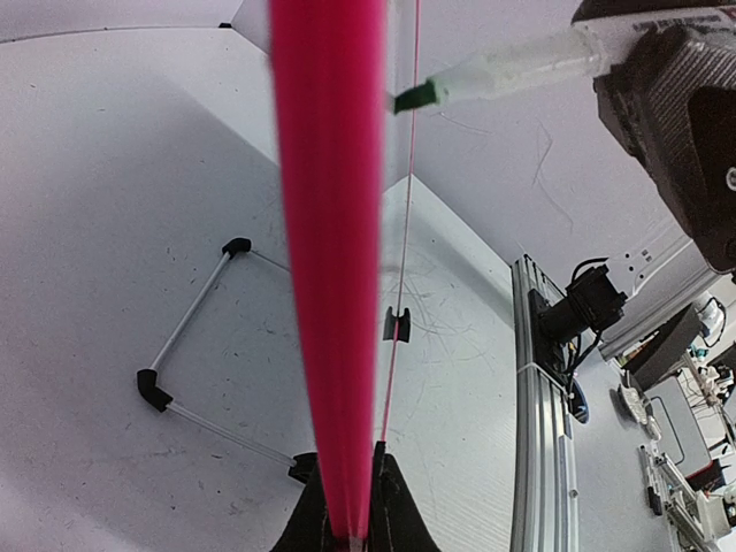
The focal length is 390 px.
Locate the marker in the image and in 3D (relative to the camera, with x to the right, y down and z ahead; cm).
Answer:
[506,63], at (2.2, -3.0, 4.9)

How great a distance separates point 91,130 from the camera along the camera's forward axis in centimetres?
27.4

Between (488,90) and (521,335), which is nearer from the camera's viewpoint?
(488,90)

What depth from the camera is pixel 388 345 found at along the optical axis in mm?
345

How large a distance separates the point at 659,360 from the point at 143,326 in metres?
1.461

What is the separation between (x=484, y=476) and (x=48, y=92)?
1.769 feet

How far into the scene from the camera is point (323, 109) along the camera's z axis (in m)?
0.030

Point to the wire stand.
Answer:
[191, 309]

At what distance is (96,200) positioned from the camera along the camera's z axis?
0.241 meters

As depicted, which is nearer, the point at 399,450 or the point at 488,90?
the point at 488,90

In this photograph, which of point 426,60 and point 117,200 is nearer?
point 117,200

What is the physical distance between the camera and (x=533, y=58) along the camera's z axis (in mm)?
49

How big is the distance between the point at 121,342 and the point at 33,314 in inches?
2.23

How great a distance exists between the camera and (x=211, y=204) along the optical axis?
0.317m

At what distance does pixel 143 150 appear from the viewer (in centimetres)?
30.2

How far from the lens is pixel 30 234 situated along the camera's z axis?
0.625 feet

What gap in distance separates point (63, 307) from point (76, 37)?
0.374m

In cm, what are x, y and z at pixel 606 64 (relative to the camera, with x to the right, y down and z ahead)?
(4.4, -3.6, 5.3)

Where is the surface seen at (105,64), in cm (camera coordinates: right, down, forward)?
(-28.4, -22.9, 33.5)
